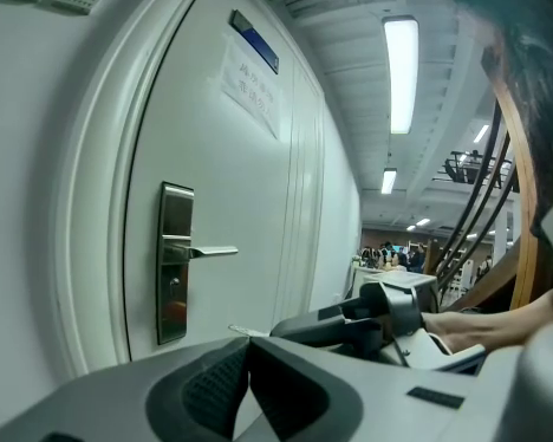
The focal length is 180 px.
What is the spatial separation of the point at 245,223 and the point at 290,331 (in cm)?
37.7

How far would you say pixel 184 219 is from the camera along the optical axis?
0.32 metres

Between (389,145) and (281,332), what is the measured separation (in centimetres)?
293.9

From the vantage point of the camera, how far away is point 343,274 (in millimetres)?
2304

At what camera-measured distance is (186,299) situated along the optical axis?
321 millimetres

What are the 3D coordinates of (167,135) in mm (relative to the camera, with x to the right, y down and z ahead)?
(-200, -172, 294)

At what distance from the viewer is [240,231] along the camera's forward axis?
0.49 meters

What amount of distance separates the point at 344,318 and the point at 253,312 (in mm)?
475

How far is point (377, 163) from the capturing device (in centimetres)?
286.5

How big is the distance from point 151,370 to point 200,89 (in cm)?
49.6

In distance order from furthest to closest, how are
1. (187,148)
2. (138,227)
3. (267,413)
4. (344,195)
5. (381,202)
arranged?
(381,202) → (344,195) → (187,148) → (138,227) → (267,413)

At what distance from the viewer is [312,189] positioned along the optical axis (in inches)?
38.60

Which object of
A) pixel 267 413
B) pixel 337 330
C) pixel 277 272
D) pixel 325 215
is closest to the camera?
pixel 267 413

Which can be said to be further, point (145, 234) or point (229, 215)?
point (229, 215)

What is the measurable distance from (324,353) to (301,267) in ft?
2.82

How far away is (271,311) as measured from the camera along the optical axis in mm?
657

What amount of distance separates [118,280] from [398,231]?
203.50 inches

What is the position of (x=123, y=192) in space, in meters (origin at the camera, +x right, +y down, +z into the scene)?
(-0.242, -0.057, 0.227)

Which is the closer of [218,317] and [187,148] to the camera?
[187,148]

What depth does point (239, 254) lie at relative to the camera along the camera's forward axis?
483 millimetres

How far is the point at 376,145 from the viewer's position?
2404 millimetres

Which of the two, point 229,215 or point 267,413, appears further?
point 229,215

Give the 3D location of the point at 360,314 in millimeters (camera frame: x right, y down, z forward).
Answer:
(92, 94, 166)
